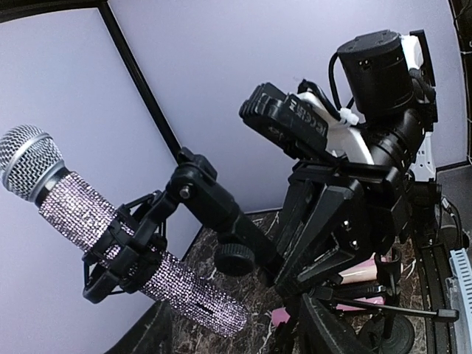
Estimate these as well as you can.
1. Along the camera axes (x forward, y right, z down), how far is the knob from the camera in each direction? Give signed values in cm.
(12.4, 0.2, 4.1)
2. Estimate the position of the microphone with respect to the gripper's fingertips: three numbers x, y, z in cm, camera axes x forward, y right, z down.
(3.2, -12.3, -5.7)
